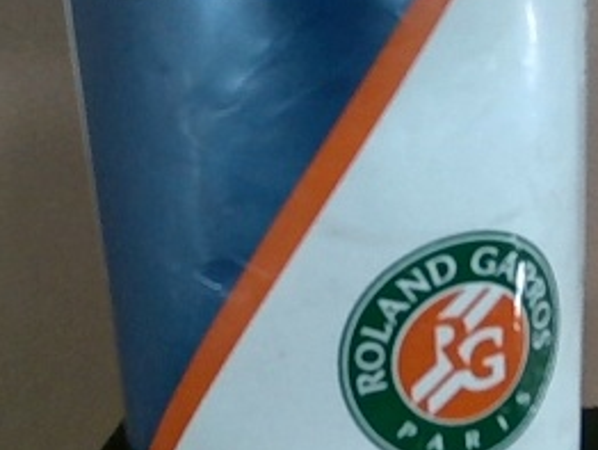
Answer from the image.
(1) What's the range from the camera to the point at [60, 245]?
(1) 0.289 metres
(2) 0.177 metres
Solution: 2
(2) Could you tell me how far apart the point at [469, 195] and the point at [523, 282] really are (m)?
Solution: 0.015 metres.
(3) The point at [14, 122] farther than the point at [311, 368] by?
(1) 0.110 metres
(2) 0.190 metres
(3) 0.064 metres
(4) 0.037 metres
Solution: 3
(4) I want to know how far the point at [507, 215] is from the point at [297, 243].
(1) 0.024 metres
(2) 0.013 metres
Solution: 1
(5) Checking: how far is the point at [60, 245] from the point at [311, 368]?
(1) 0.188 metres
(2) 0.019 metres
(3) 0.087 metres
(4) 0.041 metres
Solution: 3
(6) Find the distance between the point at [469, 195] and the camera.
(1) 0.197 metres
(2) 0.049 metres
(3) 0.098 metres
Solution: 3
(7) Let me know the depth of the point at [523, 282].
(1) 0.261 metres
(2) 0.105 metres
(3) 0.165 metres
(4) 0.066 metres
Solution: 2
